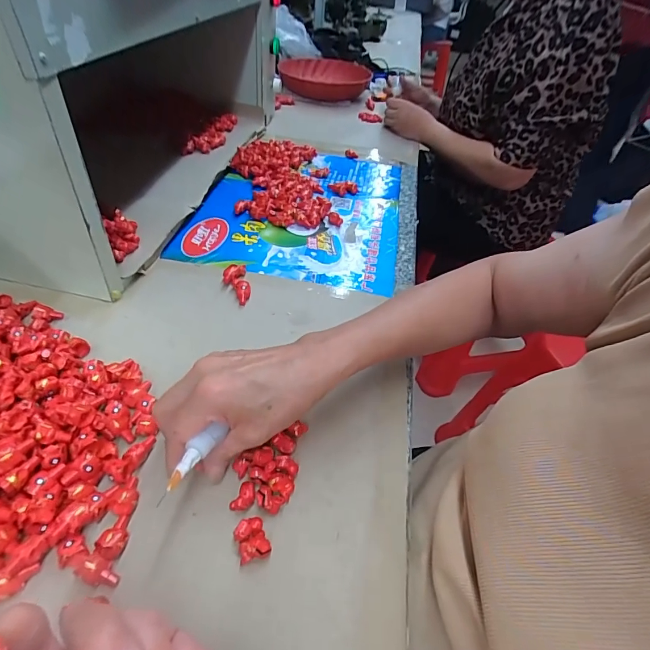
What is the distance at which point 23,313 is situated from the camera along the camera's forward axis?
0.399 m

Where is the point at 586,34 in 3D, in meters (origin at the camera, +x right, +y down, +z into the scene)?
(0.420, -0.469, 0.655)

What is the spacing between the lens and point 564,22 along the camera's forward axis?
2.134 feet

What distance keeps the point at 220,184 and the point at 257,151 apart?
14.5 centimetres

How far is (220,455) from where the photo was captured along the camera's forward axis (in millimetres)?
289

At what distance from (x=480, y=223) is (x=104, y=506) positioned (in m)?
0.912

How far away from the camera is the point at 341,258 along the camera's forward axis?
1.736 feet

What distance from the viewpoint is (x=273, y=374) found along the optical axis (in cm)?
27.7

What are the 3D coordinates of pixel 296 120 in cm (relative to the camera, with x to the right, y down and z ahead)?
(-6.8, -47.7, 92.9)

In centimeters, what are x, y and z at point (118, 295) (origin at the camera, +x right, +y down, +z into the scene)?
(-22.9, -3.2, 43.6)

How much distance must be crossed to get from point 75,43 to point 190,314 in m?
0.251

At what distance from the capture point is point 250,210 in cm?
57.5

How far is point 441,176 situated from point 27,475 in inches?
38.75

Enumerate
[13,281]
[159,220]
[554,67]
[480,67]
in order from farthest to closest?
[480,67], [554,67], [159,220], [13,281]

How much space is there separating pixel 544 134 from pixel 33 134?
76.4cm

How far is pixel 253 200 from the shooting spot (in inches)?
23.43

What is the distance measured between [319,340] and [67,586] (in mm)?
222

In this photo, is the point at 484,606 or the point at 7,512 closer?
the point at 484,606

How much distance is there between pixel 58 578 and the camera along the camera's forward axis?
244 millimetres

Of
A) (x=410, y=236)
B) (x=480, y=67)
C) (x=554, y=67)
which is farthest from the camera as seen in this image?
(x=480, y=67)

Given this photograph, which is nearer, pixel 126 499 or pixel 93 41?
pixel 126 499

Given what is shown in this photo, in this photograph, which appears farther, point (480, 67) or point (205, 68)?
point (480, 67)

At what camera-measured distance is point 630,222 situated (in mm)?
263
